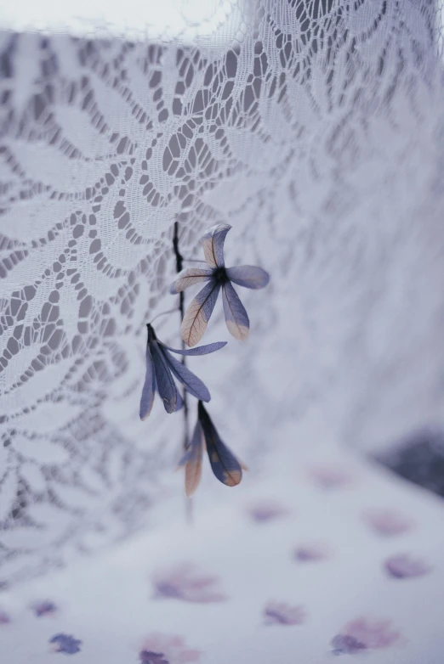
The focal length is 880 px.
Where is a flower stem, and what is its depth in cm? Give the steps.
Position in the image: (183, 359)
Edges: (175, 222), (190, 520)
Span in pixels = √((190 − 175)² + (520 − 222)²) = 298 px
Actual span ≈ 10.0 cm
Depth = focal length × actual span / span in pixels = 880 × 10.0 / 298 = 29.5 cm
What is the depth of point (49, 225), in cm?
28.1
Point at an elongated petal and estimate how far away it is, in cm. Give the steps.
Position in the image: (219, 452)
Edges: (199, 402), (235, 486)
Span in pixels = √((235 − 199)² + (486 − 402)²) = 91 px
Actual span ≈ 3.1 cm
Depth = focal length × actual span / span in pixels = 880 × 3.1 / 91 = 30.0 cm
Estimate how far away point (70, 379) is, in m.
0.311
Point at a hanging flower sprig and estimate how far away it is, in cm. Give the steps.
Position in the image: (214, 287)
Edges: (195, 345), (229, 225)
Span in pixels = √((229 − 195)² + (345 − 225)²) = 125 px
Actual span ≈ 3.9 cm
Depth = focal length × actual span / span in pixels = 880 × 3.9 / 125 = 27.5 cm
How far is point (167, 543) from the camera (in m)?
0.352
